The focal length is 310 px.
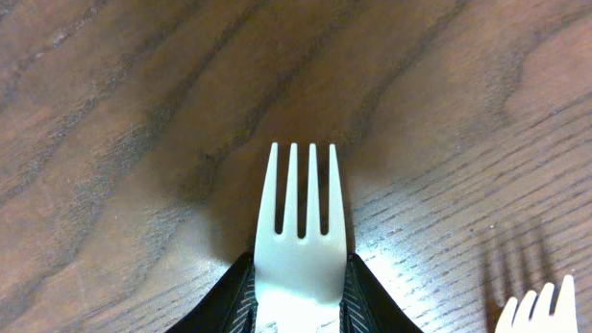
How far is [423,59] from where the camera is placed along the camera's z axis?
7.8 centimetres

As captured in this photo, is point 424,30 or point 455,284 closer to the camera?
point 424,30

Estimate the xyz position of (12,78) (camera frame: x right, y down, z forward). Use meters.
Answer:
(-0.074, -0.023, 0.081)

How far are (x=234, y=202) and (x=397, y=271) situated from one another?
2.15 inches

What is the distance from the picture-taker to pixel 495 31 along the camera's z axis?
75 millimetres

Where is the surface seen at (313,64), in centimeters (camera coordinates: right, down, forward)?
(0.5, -2.6, 7.9)

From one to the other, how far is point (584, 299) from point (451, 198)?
59 millimetres

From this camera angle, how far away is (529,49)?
7.7 cm

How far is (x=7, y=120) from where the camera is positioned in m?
0.084

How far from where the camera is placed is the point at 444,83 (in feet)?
0.261

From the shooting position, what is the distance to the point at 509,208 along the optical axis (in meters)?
0.090

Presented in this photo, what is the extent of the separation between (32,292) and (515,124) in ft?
0.509

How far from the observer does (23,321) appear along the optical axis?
0.106m

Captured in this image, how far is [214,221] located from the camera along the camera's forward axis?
0.304 ft

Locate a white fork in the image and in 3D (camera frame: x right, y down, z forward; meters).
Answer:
[300, 266], at (0.001, 0.028, 0.088)
